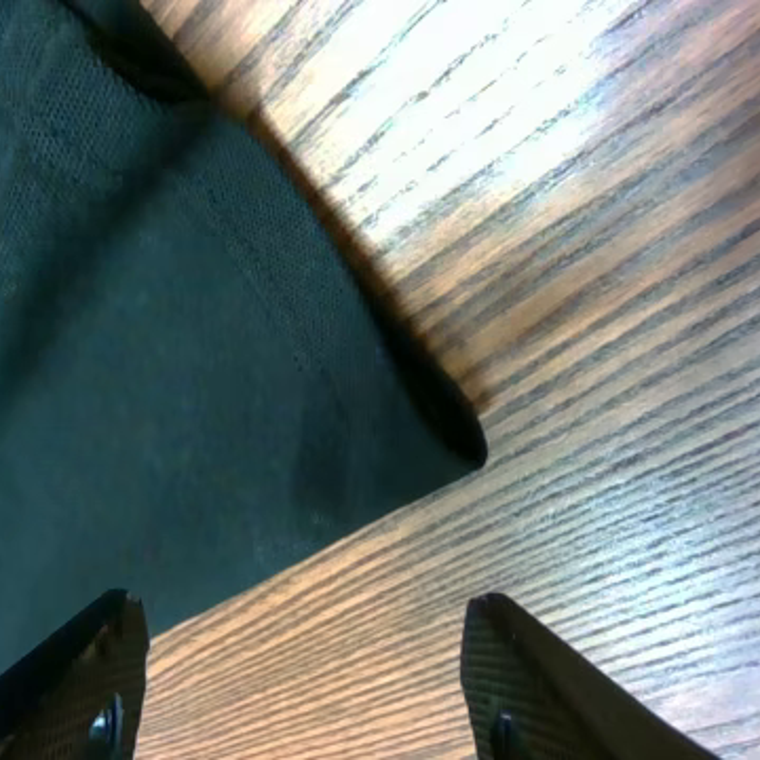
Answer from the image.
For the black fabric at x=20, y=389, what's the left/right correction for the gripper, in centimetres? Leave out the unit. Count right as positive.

-7.4

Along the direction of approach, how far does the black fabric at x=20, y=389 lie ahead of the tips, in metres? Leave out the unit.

0.088

